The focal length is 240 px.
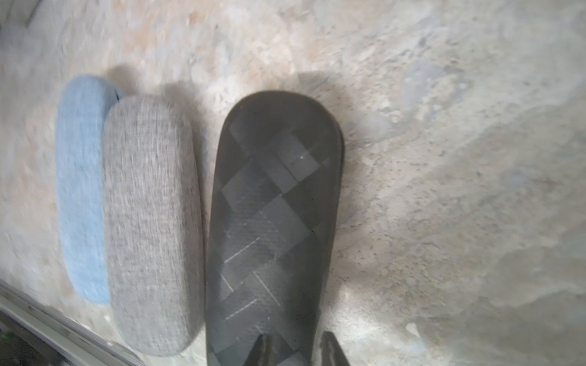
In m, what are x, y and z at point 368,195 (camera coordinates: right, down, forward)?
(0.038, 0.006, 0.119)

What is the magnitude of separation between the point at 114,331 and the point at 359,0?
1.057ft

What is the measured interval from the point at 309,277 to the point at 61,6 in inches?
13.01

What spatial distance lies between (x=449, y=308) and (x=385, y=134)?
0.080 meters

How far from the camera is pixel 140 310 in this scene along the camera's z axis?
0.498 ft

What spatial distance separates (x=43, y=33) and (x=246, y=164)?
31.4cm

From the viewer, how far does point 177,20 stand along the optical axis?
17.5 centimetres

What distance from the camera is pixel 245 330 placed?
0.345 ft

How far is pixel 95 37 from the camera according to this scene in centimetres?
22.2

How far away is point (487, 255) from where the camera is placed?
9.8cm

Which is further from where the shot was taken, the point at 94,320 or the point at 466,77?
the point at 94,320

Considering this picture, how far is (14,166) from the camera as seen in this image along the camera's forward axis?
31.9 cm

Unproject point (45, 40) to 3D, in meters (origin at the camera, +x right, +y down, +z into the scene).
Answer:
(-0.253, -0.135, 0.261)

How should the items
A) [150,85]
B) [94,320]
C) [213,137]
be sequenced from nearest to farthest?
[213,137]
[150,85]
[94,320]

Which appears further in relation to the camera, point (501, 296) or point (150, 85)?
point (150, 85)

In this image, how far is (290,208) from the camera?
0.330 ft

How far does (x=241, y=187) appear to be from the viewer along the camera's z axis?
107 millimetres
